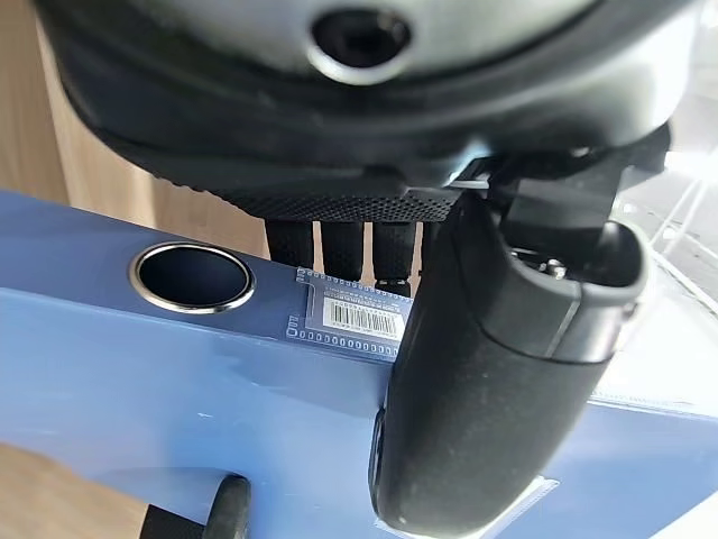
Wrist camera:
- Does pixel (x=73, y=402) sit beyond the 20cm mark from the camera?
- Nope.
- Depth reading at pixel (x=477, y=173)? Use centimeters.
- 6.8cm.
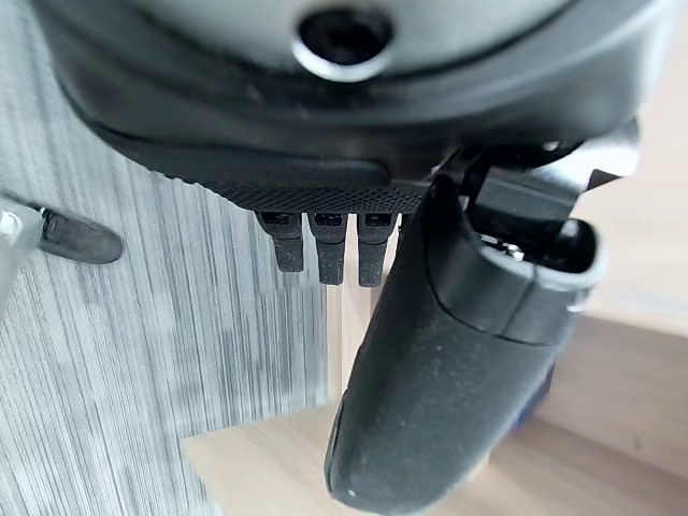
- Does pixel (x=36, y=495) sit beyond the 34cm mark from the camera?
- Yep.
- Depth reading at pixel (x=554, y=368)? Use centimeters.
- 76.7cm.
